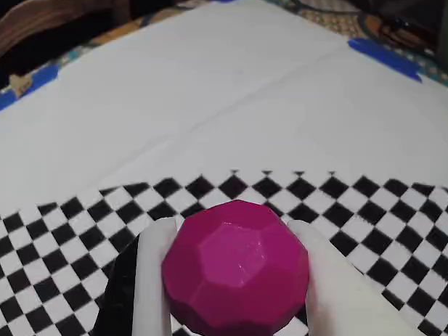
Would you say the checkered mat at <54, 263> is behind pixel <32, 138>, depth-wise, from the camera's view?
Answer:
No
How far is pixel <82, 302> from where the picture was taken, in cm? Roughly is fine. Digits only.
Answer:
26
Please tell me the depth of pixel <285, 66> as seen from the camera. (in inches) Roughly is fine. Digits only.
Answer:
18
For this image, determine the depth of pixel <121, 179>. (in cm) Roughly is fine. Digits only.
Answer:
35
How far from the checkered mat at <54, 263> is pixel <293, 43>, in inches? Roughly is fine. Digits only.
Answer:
15
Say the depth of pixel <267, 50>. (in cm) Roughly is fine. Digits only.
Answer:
49
